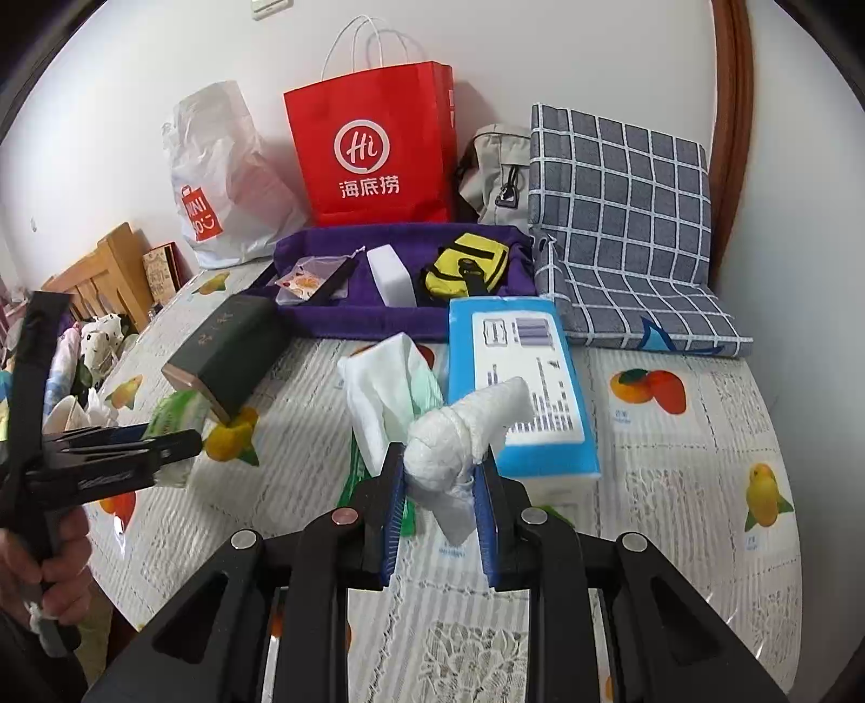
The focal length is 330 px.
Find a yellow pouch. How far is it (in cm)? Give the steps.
Location: (473, 264)
Edge pixels: (424, 269), (507, 261)
Apparent span = √((507 − 424)² + (269 − 261)²) = 83 px
Physical span ≈ 9.5 cm
Depth = focal length × physical span / apparent span = 330 × 9.5 / 83 = 37.8 cm
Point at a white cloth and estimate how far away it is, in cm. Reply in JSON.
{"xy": [448, 440], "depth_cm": 10.7}
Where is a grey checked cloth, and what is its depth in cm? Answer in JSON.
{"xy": [620, 211], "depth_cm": 33.7}
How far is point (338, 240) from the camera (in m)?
0.465
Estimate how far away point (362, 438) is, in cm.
21.5
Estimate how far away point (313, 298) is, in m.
0.362
